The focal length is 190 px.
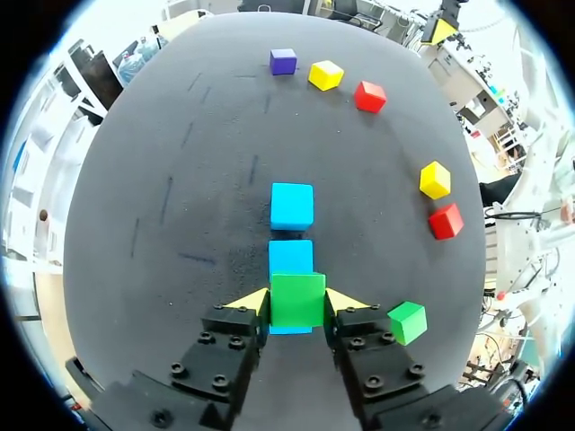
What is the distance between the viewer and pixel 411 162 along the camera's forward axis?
0.200 meters

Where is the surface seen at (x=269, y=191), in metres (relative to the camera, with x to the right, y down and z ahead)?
(-0.023, -0.025, 0.167)

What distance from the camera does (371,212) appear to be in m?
0.176

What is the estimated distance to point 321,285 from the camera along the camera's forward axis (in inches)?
3.87

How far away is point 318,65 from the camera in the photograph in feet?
0.582

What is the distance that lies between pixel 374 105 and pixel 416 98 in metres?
0.155

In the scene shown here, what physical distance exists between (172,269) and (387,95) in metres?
0.363

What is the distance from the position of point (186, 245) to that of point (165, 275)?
36mm

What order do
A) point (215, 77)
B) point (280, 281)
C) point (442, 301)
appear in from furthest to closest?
1. point (215, 77)
2. point (442, 301)
3. point (280, 281)

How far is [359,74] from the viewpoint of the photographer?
0.231m

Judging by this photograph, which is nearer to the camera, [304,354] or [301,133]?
[304,354]

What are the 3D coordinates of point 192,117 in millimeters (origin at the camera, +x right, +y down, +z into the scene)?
(-121, -120, 174)

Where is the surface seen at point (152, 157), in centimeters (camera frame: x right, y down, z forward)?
(-16.0, -6.9, 15.7)

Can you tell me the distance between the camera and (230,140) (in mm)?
173

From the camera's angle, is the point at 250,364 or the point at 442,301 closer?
the point at 250,364

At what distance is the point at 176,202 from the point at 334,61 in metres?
0.317

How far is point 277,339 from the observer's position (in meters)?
0.140

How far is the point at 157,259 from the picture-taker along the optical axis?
5.47 inches

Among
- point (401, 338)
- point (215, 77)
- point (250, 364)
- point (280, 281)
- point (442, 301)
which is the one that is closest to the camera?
point (250, 364)

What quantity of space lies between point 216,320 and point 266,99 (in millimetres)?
223

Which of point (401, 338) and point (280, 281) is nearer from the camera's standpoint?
point (280, 281)

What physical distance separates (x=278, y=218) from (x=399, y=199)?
137 millimetres

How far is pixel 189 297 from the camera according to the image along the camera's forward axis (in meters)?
0.137
